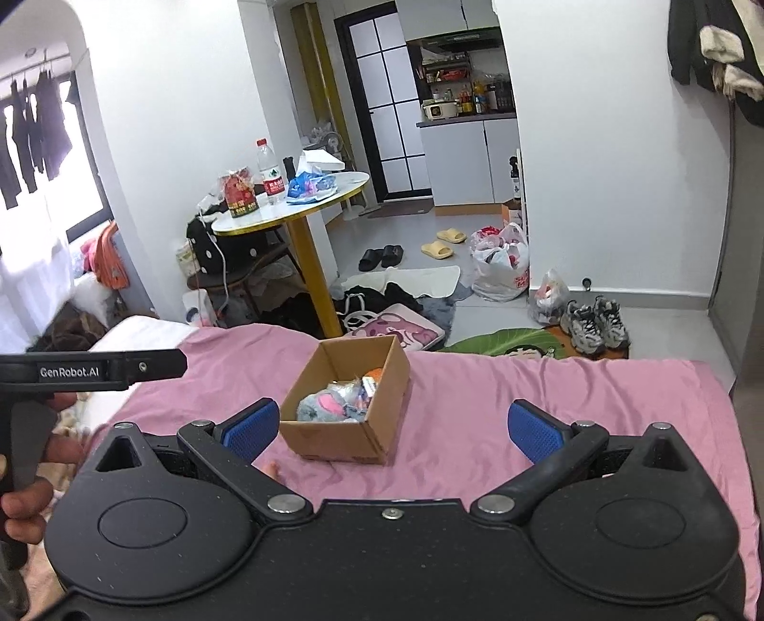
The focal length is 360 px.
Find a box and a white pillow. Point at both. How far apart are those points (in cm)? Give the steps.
Box: at (346, 437), depth ≈ 43.6 cm
White pillow: at (139, 337), depth ≈ 99.1 cm
Gap in the image plane ≈ 80.8 cm
Depth gap = 99.1 - 43.6 = 55.5 cm
Straight-line distance = sqrt(gap in the image plane^2 + depth gap^2) = sqrt(80.8^2 + 55.5^2) = 98.0 cm
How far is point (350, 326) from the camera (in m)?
1.46
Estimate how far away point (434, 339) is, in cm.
130.5
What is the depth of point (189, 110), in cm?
129.2
